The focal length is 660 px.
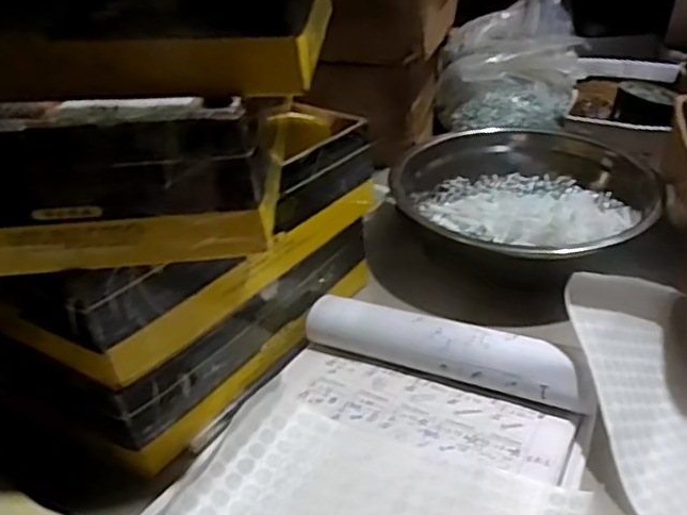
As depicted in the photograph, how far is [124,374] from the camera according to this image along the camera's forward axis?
0.39 meters

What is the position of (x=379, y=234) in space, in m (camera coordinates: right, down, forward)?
(0.040, -0.022, 0.663)

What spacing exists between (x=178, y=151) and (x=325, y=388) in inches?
8.27

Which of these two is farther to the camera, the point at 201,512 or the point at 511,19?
the point at 511,19

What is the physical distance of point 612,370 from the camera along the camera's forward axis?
0.41 meters

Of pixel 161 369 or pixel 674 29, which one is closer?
pixel 161 369

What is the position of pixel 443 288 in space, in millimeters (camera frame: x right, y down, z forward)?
(103, 32, 656)

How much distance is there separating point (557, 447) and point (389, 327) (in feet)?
0.47

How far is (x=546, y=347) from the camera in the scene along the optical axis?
435mm

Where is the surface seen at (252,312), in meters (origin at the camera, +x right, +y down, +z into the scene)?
(-0.056, 0.038, 0.461)

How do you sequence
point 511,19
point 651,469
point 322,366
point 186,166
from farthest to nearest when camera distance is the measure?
point 511,19, point 322,366, point 651,469, point 186,166

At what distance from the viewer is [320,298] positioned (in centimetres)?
51.6

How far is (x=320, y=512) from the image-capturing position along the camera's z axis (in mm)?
386

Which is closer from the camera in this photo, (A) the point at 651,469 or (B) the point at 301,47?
(B) the point at 301,47

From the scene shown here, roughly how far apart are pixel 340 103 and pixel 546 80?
25.5 centimetres

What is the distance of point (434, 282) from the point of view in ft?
2.14

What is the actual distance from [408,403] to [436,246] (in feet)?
0.71

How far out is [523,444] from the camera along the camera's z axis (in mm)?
403

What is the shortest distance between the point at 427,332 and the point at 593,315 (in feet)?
0.38

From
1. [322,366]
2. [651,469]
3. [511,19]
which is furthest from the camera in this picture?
[511,19]

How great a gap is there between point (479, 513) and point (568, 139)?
38.4 centimetres

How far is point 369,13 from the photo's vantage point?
0.70m

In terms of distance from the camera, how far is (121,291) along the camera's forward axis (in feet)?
1.21
